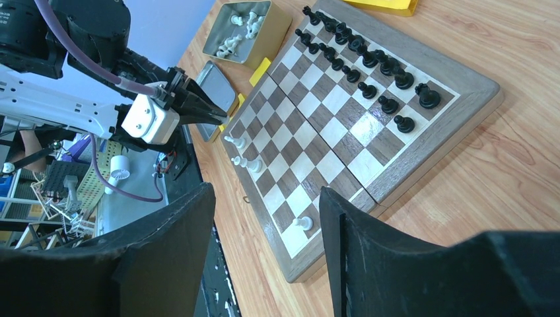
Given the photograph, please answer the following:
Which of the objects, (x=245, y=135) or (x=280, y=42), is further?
(x=280, y=42)

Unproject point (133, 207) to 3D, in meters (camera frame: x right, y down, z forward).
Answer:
(-0.395, 0.140, 0.775)

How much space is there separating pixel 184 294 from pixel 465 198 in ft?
0.817

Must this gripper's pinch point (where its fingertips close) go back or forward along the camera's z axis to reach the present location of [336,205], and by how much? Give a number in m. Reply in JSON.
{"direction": "back", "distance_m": 0.039}

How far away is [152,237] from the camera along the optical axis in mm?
79

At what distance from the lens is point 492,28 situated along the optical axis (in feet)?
0.879

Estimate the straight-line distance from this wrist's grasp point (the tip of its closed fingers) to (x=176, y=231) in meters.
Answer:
0.062

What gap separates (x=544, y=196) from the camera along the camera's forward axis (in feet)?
0.703

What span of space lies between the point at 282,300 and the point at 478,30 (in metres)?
0.371

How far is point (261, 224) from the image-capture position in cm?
38.5

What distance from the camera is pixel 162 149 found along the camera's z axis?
2.154 feet

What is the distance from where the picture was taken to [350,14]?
366 millimetres

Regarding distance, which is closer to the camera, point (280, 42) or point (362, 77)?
point (362, 77)

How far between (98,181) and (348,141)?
0.942 meters

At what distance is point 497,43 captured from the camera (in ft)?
0.859

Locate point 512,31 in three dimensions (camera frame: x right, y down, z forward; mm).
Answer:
(214, -114, 256)

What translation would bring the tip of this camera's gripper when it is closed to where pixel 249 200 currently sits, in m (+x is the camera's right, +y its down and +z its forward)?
(-0.035, 0.046, 0.266)

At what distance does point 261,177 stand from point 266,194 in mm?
29

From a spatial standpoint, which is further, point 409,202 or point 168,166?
point 168,166

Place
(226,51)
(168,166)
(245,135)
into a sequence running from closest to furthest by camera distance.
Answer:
1. (245,135)
2. (226,51)
3. (168,166)

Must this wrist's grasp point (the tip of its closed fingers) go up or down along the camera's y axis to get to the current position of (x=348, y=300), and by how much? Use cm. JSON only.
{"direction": "down", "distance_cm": 2.7}

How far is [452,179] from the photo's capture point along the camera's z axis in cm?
26.0

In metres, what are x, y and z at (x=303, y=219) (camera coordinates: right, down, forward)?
(0.031, 0.073, 0.331)

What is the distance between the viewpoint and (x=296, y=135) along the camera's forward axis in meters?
0.379

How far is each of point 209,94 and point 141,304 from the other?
605 mm

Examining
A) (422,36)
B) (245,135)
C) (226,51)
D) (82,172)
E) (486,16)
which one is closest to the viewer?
(486,16)

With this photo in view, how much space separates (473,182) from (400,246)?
0.756 ft
